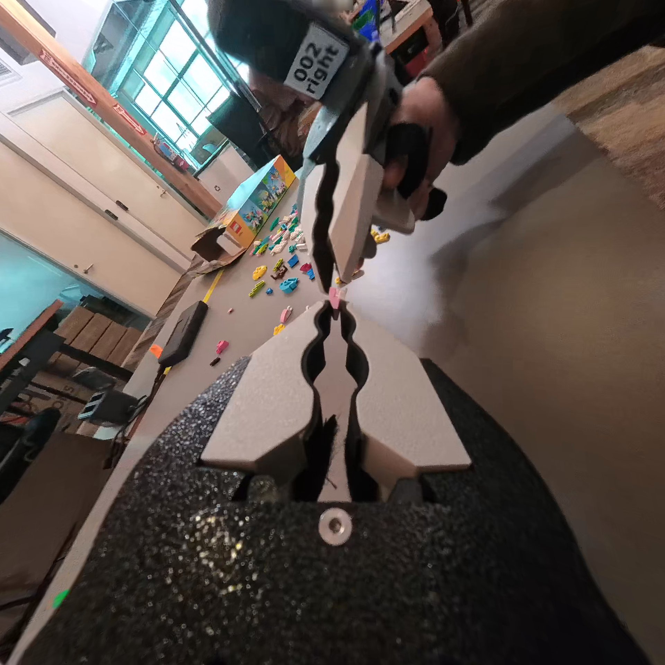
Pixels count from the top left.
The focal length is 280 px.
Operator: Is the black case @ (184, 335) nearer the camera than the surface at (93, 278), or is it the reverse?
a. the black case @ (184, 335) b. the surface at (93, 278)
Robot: a. the black case @ (184, 335)
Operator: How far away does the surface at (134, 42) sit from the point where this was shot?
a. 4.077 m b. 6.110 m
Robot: a. 4.077 m
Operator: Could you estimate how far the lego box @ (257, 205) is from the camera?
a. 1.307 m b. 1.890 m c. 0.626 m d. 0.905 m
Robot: c. 0.626 m
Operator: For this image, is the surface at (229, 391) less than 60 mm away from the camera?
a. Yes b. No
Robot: b. No
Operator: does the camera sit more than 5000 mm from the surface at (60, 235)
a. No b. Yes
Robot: a. No
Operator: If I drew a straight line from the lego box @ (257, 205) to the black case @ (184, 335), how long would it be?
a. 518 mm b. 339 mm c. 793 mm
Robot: b. 339 mm
